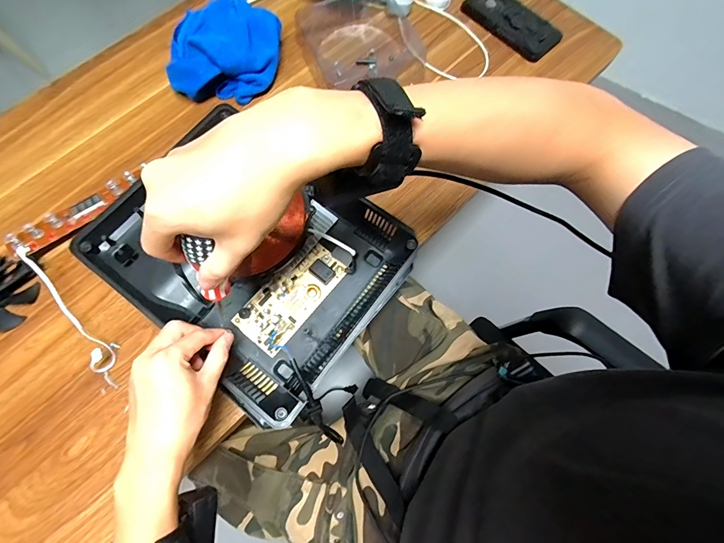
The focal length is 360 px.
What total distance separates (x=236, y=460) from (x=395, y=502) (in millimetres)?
257

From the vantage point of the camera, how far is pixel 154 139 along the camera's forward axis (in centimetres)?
55.1

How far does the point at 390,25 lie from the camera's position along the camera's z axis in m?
0.644

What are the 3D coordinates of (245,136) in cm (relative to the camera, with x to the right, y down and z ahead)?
(-6.9, -8.0, 21.6)

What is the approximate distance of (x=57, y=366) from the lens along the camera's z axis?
458 mm

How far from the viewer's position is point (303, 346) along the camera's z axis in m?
0.444

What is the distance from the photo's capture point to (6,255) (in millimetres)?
485

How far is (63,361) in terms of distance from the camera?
459mm

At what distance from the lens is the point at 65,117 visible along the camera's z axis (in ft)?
1.874

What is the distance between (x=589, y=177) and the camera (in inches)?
10.71

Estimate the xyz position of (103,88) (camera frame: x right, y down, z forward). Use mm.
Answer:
(-417, -295, 588)

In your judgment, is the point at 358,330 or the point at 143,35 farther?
the point at 143,35

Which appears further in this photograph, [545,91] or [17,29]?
[17,29]

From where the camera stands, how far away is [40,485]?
0.419m

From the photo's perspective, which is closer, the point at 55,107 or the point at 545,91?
the point at 545,91

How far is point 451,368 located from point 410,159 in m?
0.447

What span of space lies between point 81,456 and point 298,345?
11.05 inches

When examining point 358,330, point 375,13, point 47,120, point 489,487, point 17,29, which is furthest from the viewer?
point 17,29

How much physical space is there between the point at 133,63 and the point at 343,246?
50.0cm

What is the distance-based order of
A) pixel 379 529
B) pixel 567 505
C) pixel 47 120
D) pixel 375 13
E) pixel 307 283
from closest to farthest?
pixel 567 505, pixel 307 283, pixel 379 529, pixel 47 120, pixel 375 13

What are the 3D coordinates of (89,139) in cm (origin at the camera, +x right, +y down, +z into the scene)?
(-41.9, -20.3, 56.1)

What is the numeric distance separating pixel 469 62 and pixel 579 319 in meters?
0.468

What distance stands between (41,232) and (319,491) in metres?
0.535
